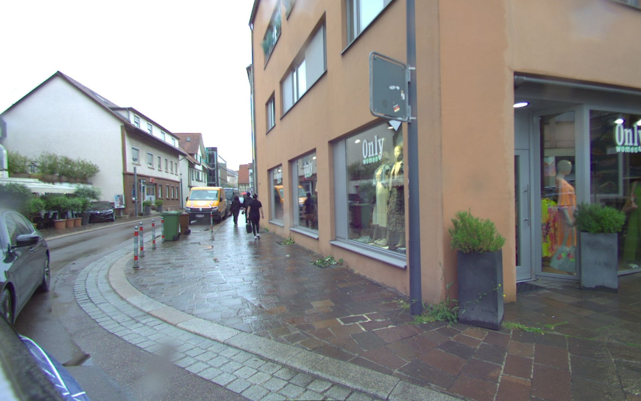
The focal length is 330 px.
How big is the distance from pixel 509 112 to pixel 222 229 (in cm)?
1593

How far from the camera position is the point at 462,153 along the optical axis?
3.97m

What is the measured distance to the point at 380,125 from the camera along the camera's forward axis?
5.64 meters

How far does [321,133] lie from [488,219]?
16.1ft

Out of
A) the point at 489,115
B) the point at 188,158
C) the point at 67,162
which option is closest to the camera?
the point at 489,115

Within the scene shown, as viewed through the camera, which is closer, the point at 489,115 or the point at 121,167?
the point at 489,115

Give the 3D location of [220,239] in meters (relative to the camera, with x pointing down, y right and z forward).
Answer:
(1.59, -3.86, 13.54)

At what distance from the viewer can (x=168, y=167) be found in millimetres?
37549

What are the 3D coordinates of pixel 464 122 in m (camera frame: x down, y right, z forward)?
(-0.89, 1.79, 3.98)

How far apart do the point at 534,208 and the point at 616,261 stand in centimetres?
119

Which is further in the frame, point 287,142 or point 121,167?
point 121,167

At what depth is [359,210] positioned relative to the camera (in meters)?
7.95

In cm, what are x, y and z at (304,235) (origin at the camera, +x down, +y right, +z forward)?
(101, -30, 948)

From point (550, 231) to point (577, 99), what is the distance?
6.73 ft

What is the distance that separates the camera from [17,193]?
14497mm

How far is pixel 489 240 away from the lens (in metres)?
3.51

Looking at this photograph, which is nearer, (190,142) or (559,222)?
(559,222)

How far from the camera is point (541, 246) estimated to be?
5.30 m

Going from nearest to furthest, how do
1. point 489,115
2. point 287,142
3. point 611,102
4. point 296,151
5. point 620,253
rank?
point 489,115, point 620,253, point 611,102, point 296,151, point 287,142

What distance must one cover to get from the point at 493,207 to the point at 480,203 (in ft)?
0.67

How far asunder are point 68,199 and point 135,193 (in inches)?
319

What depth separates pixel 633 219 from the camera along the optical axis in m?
4.37

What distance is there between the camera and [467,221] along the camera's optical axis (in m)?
3.94
